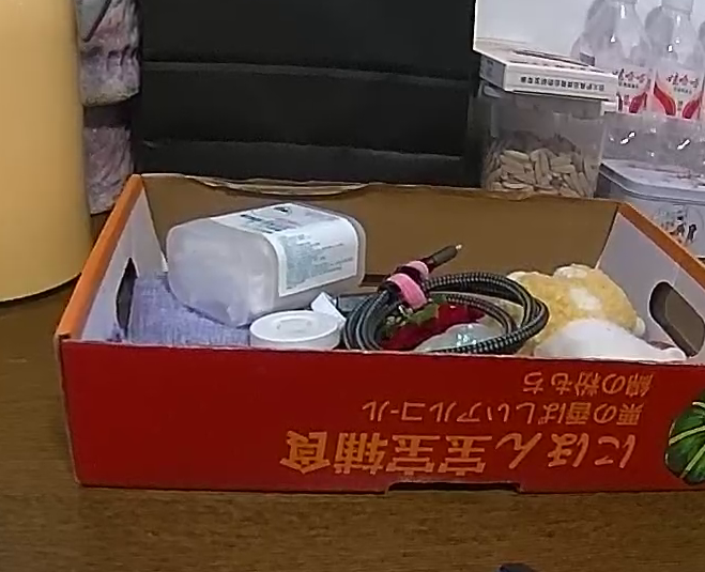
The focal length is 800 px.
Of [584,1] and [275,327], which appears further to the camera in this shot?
[584,1]

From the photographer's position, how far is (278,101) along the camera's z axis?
60.9 centimetres

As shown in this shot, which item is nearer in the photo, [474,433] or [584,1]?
[474,433]

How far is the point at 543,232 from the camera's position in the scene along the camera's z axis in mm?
533

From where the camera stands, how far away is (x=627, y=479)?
341 mm

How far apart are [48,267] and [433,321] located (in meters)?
0.254

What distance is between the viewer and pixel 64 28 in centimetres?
44.8

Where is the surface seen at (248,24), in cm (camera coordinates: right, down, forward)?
(-7.4, -20.3, 58.6)

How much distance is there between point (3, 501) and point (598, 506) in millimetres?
259

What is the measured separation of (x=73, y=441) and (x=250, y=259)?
0.119 metres

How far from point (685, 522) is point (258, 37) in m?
0.452

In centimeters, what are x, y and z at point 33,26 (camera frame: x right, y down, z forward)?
(-18.2, -15.9, 42.9)

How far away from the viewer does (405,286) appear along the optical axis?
381 mm

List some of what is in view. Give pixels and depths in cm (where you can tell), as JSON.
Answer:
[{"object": "yellow-and-white plush toy", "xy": [587, 306], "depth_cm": 40.0}, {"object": "coiled black cable", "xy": [454, 311]}, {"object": "clear plastic container", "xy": [266, 258]}, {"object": "red cardboard box", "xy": [432, 434], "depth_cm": 31.6}, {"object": "small white lid", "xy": [293, 329]}, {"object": "purple cloth", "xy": [165, 311], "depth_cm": 39.5}]

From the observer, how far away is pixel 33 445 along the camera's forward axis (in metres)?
0.337

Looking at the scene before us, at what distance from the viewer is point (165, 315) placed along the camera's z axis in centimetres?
39.3

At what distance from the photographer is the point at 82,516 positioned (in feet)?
0.976

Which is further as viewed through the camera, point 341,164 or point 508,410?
point 341,164
